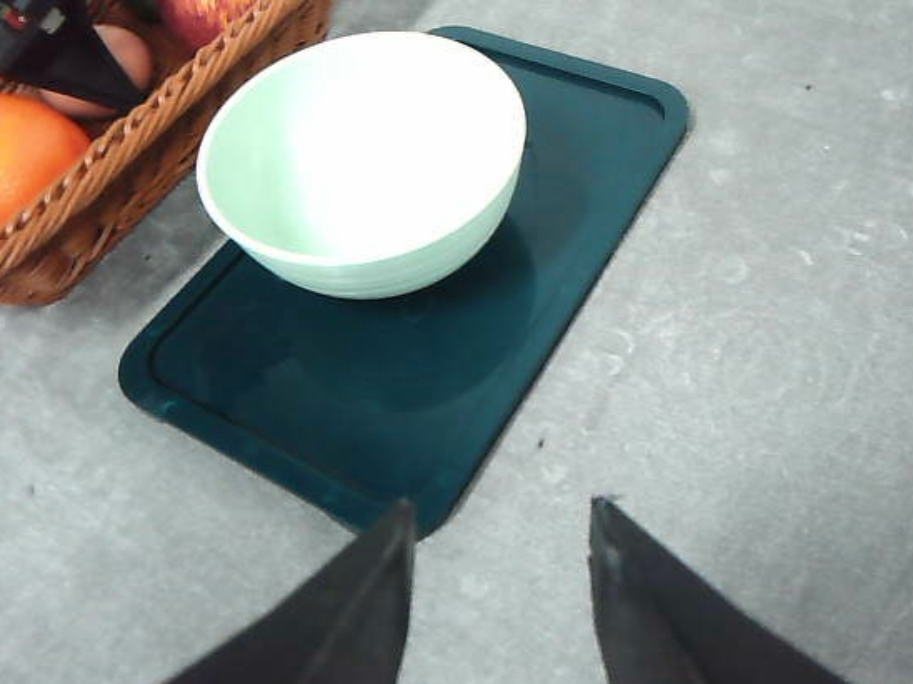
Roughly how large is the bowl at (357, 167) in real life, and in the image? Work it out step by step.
Actual span ≈ 13.0 cm
Edges: (197, 164), (518, 164)
Apparent span = 518 − 197 = 321 px
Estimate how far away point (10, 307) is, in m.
0.354
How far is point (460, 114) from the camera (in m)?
0.338
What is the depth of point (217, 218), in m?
0.289
